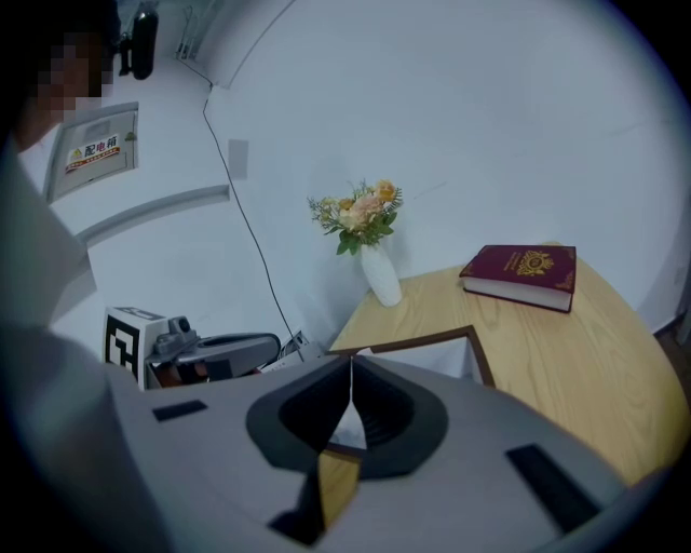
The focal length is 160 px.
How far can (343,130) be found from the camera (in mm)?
402

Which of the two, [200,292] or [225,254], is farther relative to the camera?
[225,254]

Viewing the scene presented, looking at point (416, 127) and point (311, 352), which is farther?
point (311, 352)

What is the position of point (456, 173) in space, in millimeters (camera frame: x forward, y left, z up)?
(320, -267, 250)

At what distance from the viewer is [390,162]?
38.9cm

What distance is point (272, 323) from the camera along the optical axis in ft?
2.46

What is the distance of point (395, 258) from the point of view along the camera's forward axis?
0.50 m

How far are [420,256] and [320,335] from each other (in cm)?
68.2

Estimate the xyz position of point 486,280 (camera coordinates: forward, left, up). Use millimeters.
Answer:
(256, -264, -11)

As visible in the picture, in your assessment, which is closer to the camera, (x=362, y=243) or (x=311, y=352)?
(x=362, y=243)

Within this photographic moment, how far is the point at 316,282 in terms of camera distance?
0.72m

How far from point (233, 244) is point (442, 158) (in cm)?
85.1

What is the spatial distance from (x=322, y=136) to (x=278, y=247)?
0.52 metres

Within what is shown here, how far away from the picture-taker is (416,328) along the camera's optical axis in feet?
1.01

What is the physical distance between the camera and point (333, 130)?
0.42 meters

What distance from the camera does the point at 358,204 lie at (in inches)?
12.71

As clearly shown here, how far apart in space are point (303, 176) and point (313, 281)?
0.43 m

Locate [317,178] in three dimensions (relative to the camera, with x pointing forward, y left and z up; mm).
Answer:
(516, 103, 334)

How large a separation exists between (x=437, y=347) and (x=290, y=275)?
2.436 ft

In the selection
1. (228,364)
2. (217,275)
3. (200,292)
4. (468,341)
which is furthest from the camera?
(217,275)

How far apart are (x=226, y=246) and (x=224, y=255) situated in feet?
0.14

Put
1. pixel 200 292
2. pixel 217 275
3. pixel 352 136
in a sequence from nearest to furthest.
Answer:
pixel 352 136
pixel 200 292
pixel 217 275

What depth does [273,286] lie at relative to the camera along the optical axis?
76.6 centimetres
